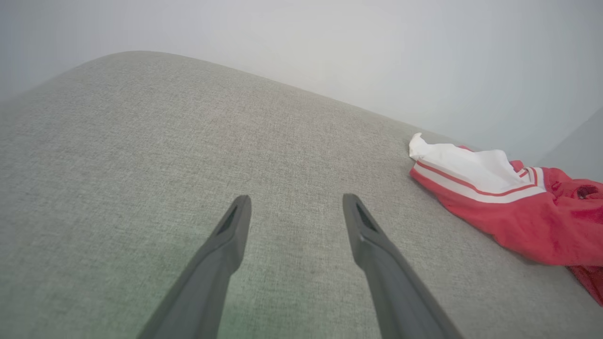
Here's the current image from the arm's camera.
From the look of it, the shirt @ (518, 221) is 21.2 cm from the camera.
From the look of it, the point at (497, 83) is 50.4 cm from the camera.
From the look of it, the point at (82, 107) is 21.3 cm from the camera.
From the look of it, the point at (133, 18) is 45.1 cm from the camera.
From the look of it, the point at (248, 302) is 13.1 cm from the camera.
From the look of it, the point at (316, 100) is 35.3 cm from the camera.
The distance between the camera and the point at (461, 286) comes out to 17.2 cm.
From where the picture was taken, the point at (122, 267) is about 12.6 cm away.
